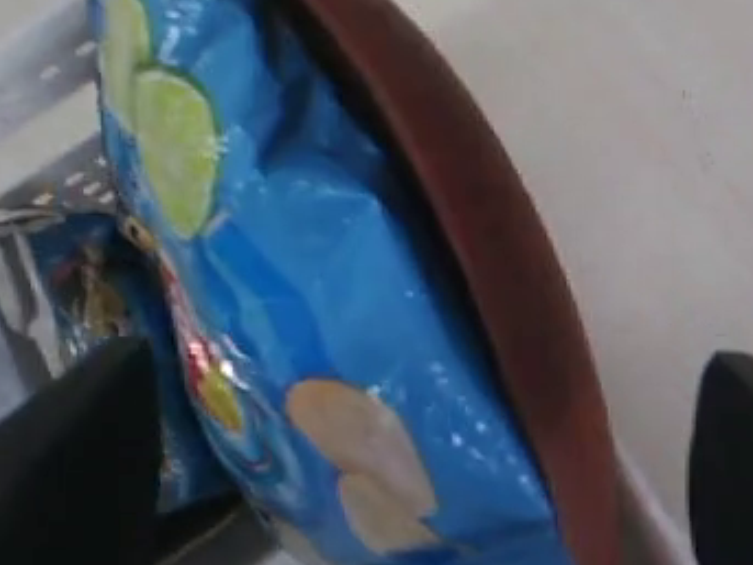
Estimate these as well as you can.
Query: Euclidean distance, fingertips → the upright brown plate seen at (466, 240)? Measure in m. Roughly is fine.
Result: 0.03 m
